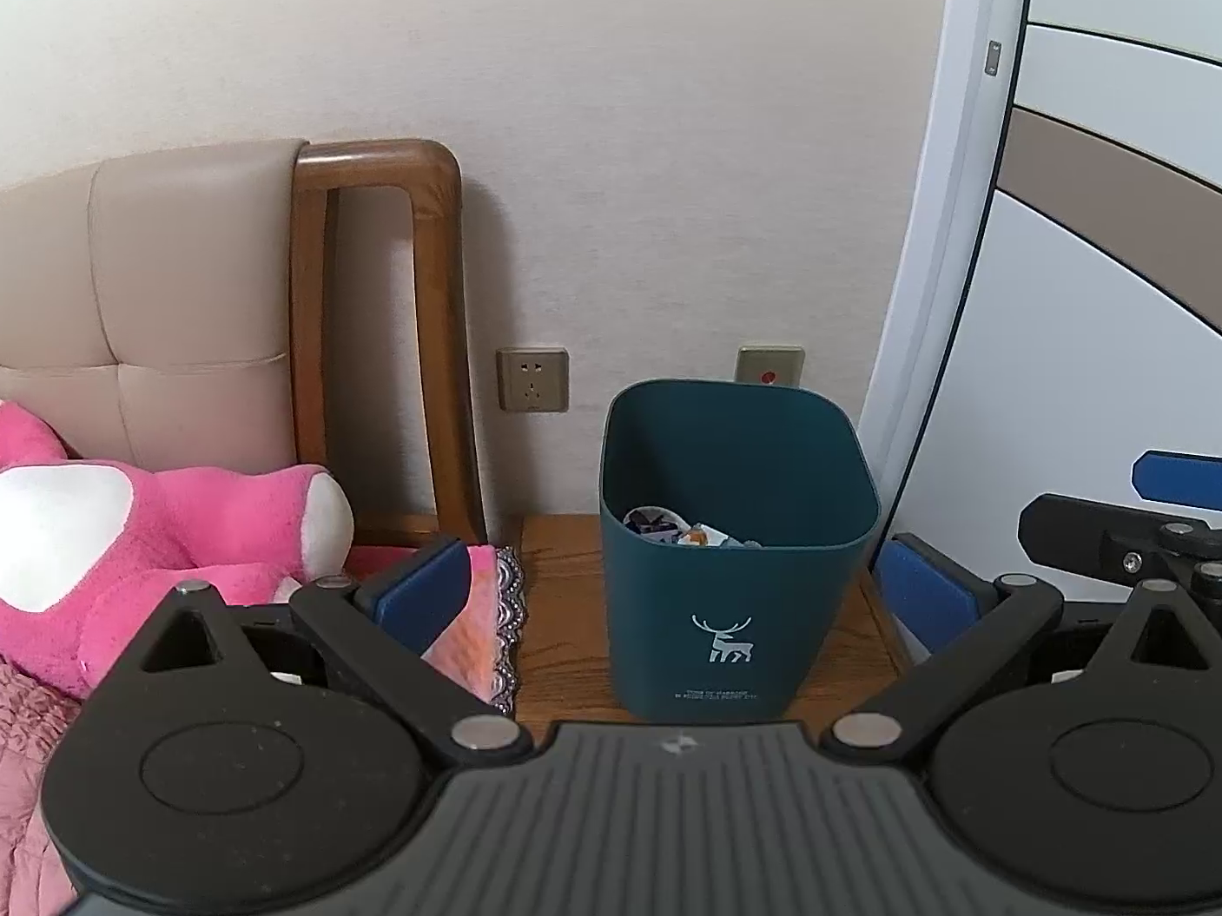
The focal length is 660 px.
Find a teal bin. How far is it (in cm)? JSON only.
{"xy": [716, 635], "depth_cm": 46.5}
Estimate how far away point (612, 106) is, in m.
0.57
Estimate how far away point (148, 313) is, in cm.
43.7
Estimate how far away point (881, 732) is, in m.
0.06
